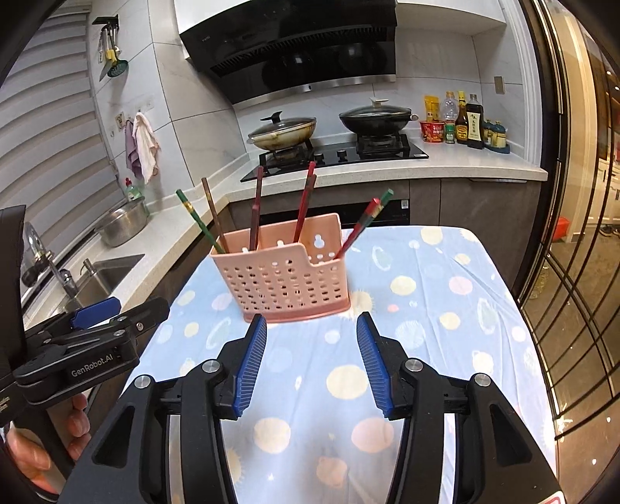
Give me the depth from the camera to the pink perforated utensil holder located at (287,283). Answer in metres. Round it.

0.34 m from the camera.

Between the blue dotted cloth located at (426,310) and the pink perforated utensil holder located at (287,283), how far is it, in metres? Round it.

approx 0.22 m

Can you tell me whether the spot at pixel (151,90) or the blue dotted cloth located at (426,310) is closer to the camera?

The closer one is the blue dotted cloth located at (426,310).

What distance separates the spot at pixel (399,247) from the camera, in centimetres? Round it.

It's about 47 cm away.

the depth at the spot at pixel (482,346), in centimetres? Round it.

Roughly 26 cm.

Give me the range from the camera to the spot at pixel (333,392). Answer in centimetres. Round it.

Its depth is about 27 cm.

